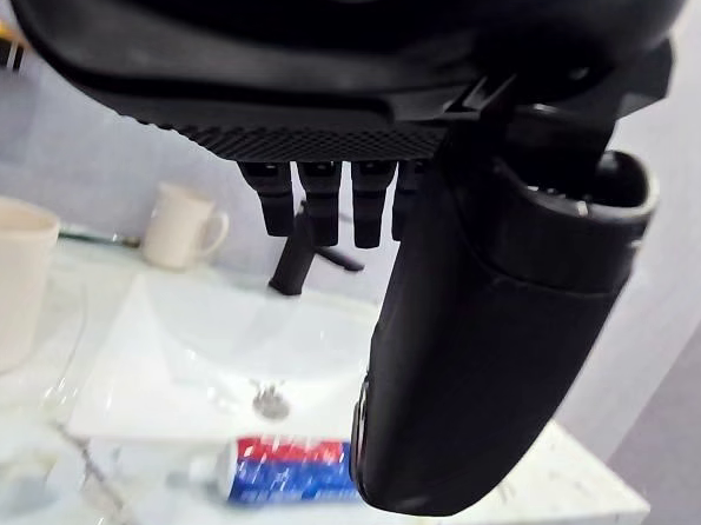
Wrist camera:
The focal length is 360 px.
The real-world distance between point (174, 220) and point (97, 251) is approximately 11 cm.
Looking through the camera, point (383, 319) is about 7 cm away.
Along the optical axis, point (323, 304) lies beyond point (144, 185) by 9 cm.
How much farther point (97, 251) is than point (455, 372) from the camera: 46 cm.
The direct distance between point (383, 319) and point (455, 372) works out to 2 cm.
